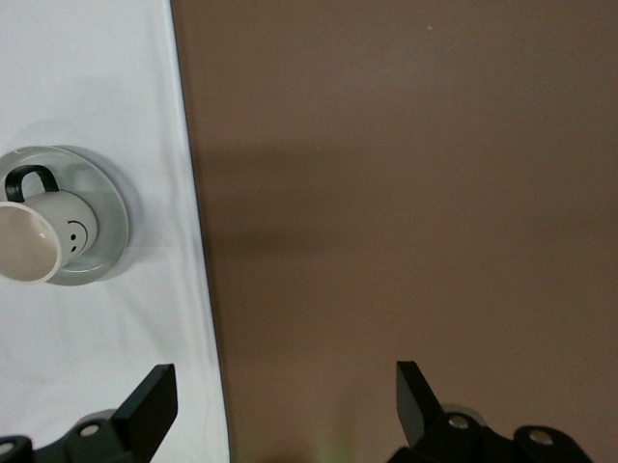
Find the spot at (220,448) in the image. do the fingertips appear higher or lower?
The fingertips are higher in the image.
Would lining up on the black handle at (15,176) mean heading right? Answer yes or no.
No.
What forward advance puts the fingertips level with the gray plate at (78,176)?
Along where the gripper points, the separation between its tips and the gray plate at (78,176) is 31.4 cm.
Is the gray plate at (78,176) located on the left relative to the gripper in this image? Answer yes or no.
Yes.
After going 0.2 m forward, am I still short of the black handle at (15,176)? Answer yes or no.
Yes.
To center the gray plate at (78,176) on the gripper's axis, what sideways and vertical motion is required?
To center the gray plate at (78,176) on the tool axis, the gripper moves 27.6 cm left and 9.6 cm up.
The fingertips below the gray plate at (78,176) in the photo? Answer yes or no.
Yes.
